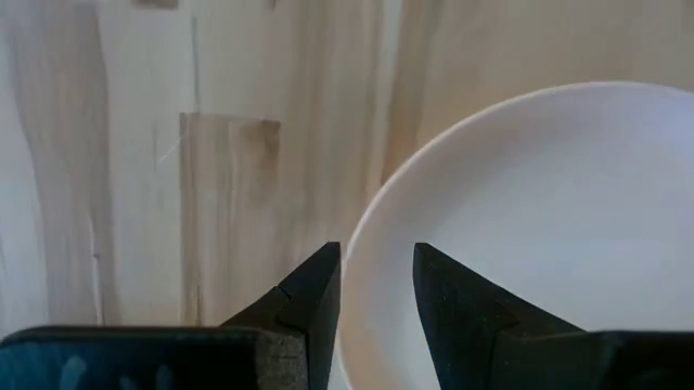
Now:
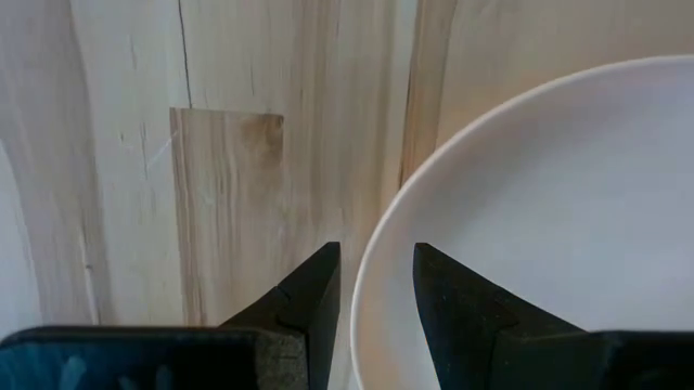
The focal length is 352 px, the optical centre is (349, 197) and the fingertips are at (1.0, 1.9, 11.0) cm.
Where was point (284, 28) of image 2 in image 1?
[285, 44]
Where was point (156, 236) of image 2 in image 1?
[161, 231]
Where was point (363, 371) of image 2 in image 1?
[350, 368]
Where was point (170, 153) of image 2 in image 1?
[178, 154]
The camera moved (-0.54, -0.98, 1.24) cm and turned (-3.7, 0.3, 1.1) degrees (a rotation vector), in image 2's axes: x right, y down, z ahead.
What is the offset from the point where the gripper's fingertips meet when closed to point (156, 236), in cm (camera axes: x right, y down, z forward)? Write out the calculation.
Same point in image 1: (161, 231)
Lens distortion: small
Without the rotation = (161, 231) rotated by (3.7, -0.3, -1.1) degrees = (160, 212)
Shift in y = 212 - 236 = -24 px
Pixels from centre = 212 - 197 = 15 px
Depth = (focal length * move down - pixels from centre * move ahead) / shift = (352 * (-0.98) - 15 * 1.24) / (-24) = (-344.96 - 18.6) / (-24) = -363.56 / (-24) = 15.1 cm
Right of the camera = (x - centre x) * depth / focal length = (156 - 349) * 15.1 / 352 = -8.3 cm
Down from the camera = (y - centre y) * depth / focal length = (236 - 197) * 15.1 / 352 = 1.7 cm
From the fingertips = (right, down, depth) - fingertips = (-8.3, 1.7, 15.1) - (1.0, 1.9, 11.0) = (-9.3, -0.2, 4.1) cm
Would the fingertips close on that exact spot? no
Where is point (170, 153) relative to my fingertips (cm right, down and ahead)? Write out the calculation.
Same point in image 1: (178, 154)
Lens distortion: small
Without the rotation = (178, 154) rotated by (3.7, -0.3, -1.1) degrees = (173, 134)
Shift in y = 134 - 153 = -19 px
Pixels from centre = 134 - 197 = -63 px
Depth = (focal length * move down - pixels from centre * move ahead) / shift = (352 * (-0.98) - (-63) * 1.24) / (-19) = (-344.96 - (-78.12)) / (-19) = -266.84 / (-19) = 14.0 cm
Right of the camera = (x - centre x) * depth / focal length = (170 - 349) * 14.0 / 352 = -7.1 cm
Down from the camera = (y - centre y) * depth / focal length = (153 - 197) * 14.0 / 352 = -1.8 cm
From the fingertips = (right, down, depth) - fingertips = (-7.1, -1.8, 14.0) - (1.0, 1.9, 11.0) = (-8.1, -3.7, 3.0) cm
Would the fingertips close on that exact spot? no
